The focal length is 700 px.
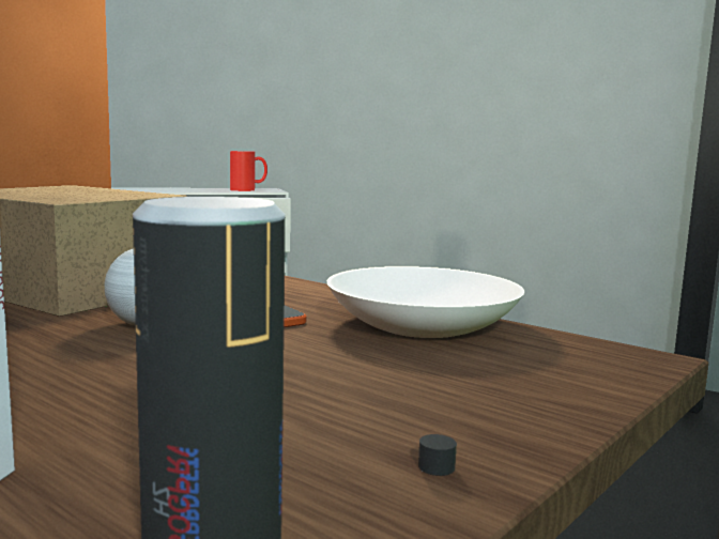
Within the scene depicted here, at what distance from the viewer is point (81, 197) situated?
2.141ft

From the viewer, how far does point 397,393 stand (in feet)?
1.46

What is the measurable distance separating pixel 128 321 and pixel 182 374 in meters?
0.35

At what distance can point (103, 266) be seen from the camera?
2.059 ft

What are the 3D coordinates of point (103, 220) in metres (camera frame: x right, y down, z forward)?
(-0.232, -0.044, 0.621)

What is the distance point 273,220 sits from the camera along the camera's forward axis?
0.765ft

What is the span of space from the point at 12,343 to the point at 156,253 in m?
0.36

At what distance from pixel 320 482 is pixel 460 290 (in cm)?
36.3

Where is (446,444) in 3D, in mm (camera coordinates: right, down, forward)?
(42, 84, 340)

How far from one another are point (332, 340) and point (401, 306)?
6.7cm

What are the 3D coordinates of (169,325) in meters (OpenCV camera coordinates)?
(-0.062, 0.018, 0.226)

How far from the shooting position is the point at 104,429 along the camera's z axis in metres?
0.37

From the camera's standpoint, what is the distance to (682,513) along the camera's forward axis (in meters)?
1.88

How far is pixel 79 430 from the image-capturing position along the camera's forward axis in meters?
0.37

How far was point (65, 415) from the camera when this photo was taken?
386 mm

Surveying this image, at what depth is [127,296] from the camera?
538 millimetres
